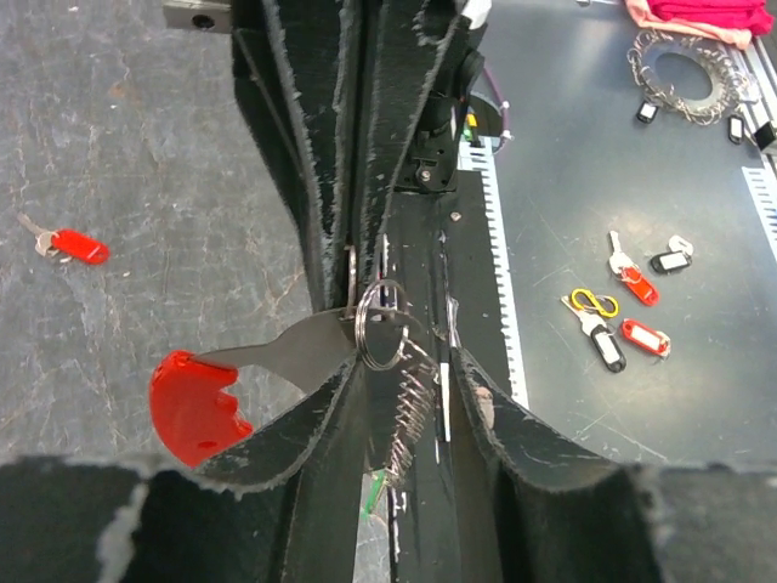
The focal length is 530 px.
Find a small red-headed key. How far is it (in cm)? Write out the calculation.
Location: (648, 339)
Edge pixels: (620, 326), (669, 348)
Size in the image = √((669 − 620)² + (348 − 326)²) = 54 px
Actual size ≈ 5.3 cm
Distance from the camera = focal length × actual size / size in the image = 530 × 5.3 / 54 = 52.0 cm
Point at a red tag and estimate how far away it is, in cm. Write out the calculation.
Location: (198, 424)
Edge pixels: (152, 418), (233, 396)
Size in the image = √((233 − 152)² + (418 − 396)²) = 84 px
Actual size ≈ 2.4 cm
Distance from the camera = focal length × actual size / size in the image = 530 × 2.4 / 84 = 15.1 cm
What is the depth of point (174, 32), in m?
0.578
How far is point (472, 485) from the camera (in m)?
0.085
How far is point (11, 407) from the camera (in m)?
0.396
